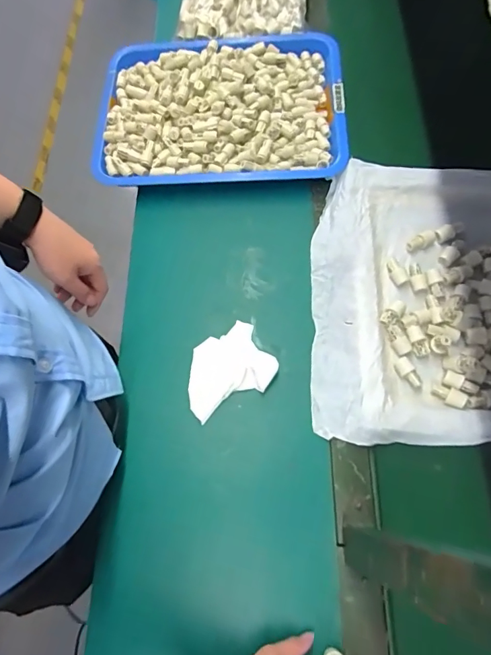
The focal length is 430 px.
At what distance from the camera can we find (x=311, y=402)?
59.6 cm

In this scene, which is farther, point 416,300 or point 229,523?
point 416,300

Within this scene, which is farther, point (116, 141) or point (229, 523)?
point (116, 141)

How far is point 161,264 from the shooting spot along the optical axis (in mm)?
664

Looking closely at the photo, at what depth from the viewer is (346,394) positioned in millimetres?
593

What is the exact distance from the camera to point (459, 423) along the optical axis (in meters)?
0.57

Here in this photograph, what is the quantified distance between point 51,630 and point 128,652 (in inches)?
5.78

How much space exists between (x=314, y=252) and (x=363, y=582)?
17.96 inches

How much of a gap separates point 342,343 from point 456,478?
23.6 centimetres

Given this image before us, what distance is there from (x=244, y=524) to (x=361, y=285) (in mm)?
376

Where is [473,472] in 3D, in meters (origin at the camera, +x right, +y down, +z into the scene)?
(0.304, 0.193, 0.590)

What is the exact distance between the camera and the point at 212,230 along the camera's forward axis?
27.98 inches

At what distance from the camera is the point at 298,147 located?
0.74 metres

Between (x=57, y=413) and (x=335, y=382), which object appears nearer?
(x=57, y=413)

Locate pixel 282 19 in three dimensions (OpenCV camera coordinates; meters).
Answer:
(0.069, -0.586, 0.826)

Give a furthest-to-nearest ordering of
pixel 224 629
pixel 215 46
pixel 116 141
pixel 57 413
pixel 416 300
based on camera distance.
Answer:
pixel 215 46 → pixel 116 141 → pixel 416 300 → pixel 224 629 → pixel 57 413

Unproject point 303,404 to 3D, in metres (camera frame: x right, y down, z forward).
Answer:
(0.080, 0.106, 0.599)

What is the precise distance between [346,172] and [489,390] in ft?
1.28

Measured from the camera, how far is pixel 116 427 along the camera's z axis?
52.2 cm

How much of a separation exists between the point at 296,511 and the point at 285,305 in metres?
0.29

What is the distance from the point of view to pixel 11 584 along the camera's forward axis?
1.293ft

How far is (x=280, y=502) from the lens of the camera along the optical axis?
578mm

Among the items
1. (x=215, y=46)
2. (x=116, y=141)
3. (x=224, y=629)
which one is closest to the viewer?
(x=224, y=629)
